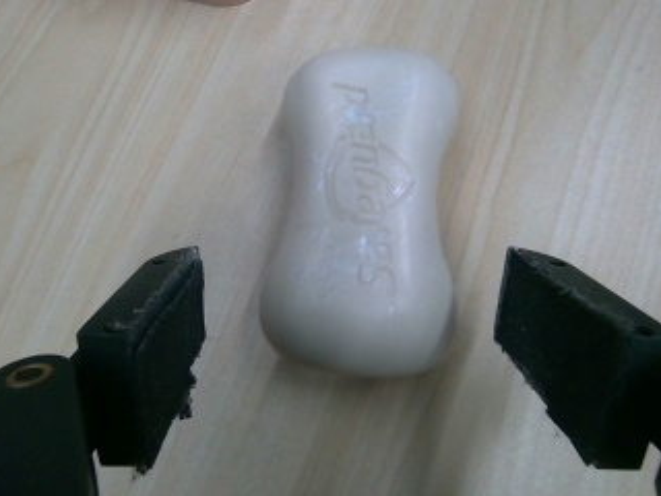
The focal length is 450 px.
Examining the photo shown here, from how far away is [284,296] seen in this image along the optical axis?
0.365 feet

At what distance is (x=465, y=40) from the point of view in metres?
0.16

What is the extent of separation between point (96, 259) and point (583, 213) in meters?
0.16

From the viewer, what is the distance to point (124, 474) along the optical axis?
12.9 cm

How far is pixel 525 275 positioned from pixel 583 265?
0.194ft

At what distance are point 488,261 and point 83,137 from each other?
14.8cm

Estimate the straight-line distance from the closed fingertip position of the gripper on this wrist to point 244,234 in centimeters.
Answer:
4.8

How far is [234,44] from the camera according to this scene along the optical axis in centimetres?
16.5

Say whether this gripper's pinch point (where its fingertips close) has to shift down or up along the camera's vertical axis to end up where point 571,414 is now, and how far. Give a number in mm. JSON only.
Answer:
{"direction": "down", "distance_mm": 21}

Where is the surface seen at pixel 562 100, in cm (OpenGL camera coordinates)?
(7.6, 4.8, -14.9)

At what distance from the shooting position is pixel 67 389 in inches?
2.30

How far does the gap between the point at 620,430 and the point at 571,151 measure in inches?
3.94

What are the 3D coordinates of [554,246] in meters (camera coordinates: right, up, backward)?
(0.068, 0.000, -0.138)

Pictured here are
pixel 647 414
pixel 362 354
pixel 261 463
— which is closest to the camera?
pixel 647 414

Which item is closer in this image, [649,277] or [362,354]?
[362,354]

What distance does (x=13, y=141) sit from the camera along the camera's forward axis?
0.16m

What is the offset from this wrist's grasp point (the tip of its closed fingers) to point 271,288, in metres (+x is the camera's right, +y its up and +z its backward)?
(-0.020, -0.003, 0.000)

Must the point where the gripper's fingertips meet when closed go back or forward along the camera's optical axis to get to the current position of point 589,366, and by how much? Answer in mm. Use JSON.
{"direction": "back", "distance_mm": 40}

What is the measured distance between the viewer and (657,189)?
0.460 feet

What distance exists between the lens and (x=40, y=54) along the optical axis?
0.562 feet

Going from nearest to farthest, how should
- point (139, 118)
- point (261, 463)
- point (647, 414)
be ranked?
point (647, 414) → point (261, 463) → point (139, 118)

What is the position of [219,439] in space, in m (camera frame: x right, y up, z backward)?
(-0.033, -0.057, -0.132)

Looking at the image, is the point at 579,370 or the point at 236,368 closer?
the point at 579,370

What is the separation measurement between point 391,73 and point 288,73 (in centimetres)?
5.3

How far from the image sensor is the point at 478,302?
0.446ft

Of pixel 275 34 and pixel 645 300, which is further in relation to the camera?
pixel 275 34

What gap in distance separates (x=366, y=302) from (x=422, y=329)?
1.5cm
